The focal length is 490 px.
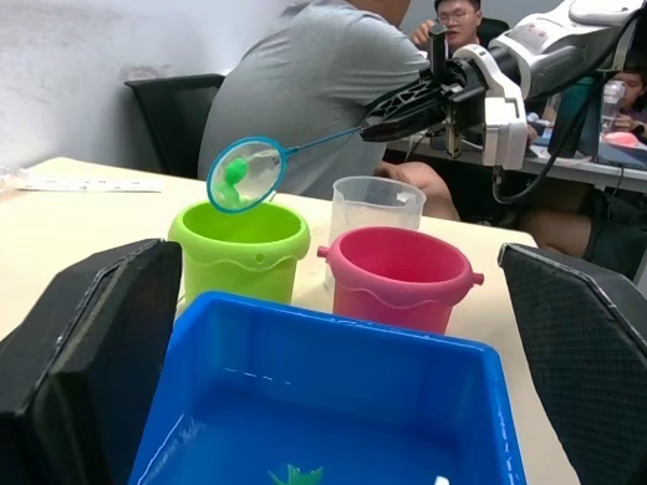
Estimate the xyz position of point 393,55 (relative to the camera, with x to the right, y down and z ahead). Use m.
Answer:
(0.125, -0.341, 0.875)

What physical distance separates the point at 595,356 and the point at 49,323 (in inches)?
2.89

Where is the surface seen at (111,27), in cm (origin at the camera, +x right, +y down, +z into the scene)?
(-40.9, -41.3, 92.4)

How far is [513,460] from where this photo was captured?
0.233 meters

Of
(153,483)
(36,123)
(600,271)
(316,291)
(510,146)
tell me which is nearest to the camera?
(600,271)

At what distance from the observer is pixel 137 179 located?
31.33 inches

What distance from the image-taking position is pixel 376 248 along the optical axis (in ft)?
1.464

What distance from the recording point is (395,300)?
0.364 m

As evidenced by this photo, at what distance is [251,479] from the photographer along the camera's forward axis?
0.283 metres

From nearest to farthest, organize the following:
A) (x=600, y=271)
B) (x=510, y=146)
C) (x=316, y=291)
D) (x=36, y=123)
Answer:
(x=600, y=271), (x=510, y=146), (x=316, y=291), (x=36, y=123)

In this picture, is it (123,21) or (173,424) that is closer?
(173,424)

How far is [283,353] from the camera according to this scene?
33.7 cm

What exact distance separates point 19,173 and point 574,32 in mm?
735

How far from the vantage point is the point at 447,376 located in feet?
1.034

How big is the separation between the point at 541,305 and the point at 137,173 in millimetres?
829

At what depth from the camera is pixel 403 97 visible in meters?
0.417

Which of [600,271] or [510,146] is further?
[510,146]

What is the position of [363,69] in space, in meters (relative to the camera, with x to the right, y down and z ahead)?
(0.071, -0.319, 0.885)

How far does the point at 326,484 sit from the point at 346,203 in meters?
0.268

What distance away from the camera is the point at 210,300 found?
33.2 cm

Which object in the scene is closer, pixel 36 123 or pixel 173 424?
pixel 173 424

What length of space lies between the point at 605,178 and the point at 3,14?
1297mm

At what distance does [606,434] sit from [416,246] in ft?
1.275
